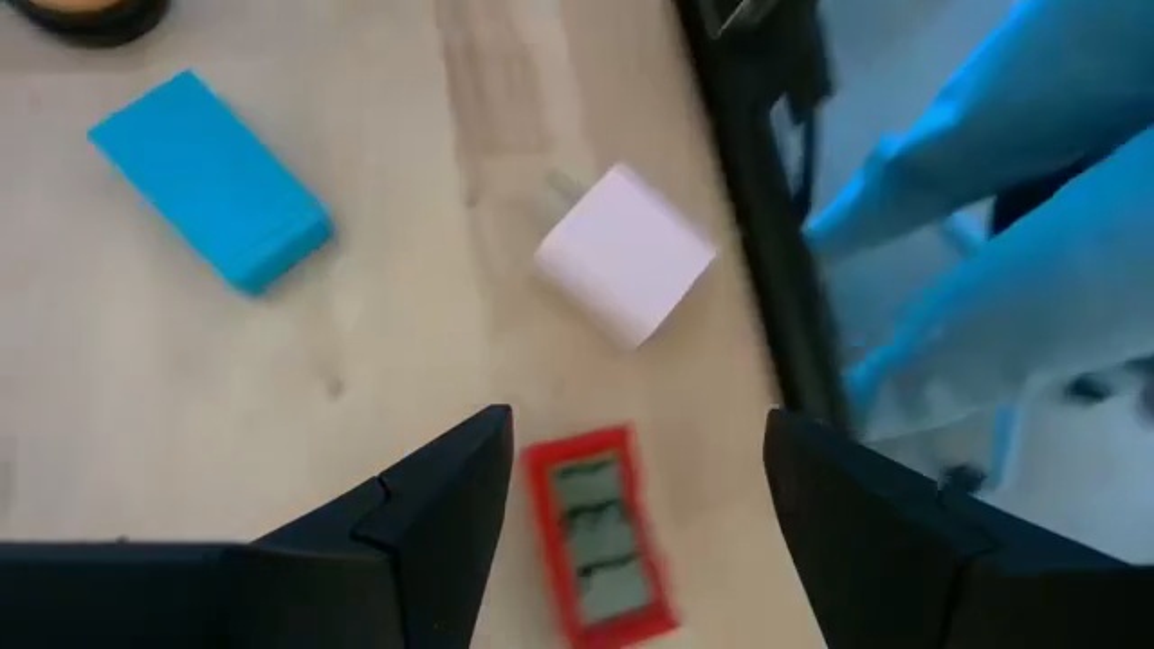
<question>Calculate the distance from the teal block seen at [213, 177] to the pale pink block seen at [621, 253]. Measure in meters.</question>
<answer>0.122 m</answer>
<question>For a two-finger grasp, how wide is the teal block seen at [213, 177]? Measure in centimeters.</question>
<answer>3.5 cm</answer>
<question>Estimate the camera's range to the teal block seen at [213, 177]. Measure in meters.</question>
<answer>0.169 m</answer>
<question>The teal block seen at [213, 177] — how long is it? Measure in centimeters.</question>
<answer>6.5 cm</answer>
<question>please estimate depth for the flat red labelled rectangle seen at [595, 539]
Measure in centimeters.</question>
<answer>17.3 cm</answer>
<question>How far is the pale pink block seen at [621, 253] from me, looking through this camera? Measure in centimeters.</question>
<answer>17.9 cm</answer>
